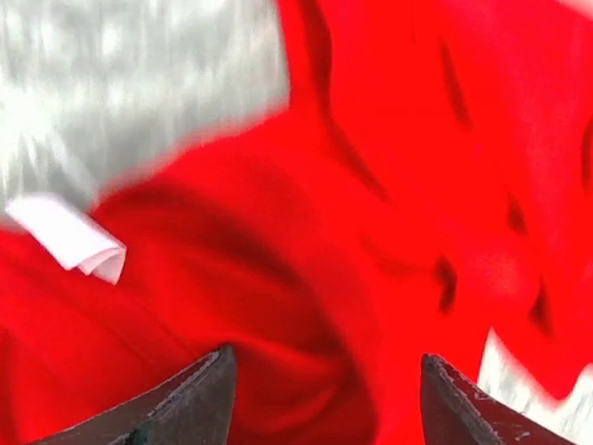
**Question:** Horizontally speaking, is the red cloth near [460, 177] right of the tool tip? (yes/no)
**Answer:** yes

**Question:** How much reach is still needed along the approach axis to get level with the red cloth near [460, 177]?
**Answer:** 0.086 m

